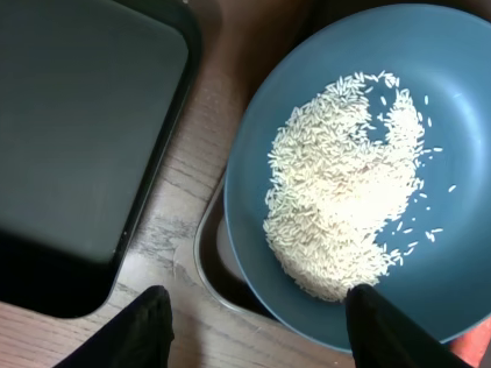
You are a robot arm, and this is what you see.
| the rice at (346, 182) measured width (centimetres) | 9.8 |
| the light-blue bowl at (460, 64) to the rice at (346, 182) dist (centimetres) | 9.8 |
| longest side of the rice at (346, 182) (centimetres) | 14.9 |
